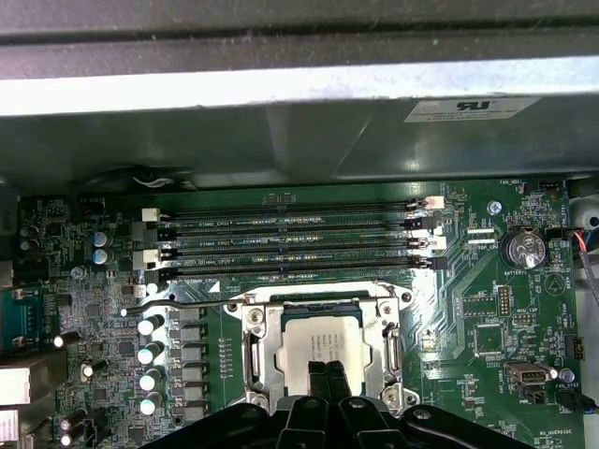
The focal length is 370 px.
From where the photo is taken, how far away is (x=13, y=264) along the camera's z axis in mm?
175

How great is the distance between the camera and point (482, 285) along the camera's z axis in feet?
0.669

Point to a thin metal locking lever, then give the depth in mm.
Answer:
(178, 306), 194 mm

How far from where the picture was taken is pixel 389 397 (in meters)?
0.196

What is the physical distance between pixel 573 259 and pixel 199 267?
211mm

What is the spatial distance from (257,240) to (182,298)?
0.051 m

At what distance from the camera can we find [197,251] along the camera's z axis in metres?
0.198

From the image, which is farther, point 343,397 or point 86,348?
point 86,348

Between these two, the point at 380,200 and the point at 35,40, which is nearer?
the point at 35,40

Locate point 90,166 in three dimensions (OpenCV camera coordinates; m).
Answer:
(-0.085, -0.026, 0.149)

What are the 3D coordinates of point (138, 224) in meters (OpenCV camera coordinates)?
(-0.085, -0.003, 0.195)

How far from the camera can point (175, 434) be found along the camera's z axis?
3.54 inches

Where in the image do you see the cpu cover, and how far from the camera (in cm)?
[255,348], 19.3 cm

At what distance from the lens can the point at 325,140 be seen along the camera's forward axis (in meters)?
0.125

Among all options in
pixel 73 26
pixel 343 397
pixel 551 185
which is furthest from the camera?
pixel 551 185

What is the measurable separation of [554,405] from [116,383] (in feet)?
0.788

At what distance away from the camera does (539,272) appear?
205mm

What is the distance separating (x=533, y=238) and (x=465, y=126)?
0.402 ft

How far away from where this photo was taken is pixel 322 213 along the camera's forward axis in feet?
0.661
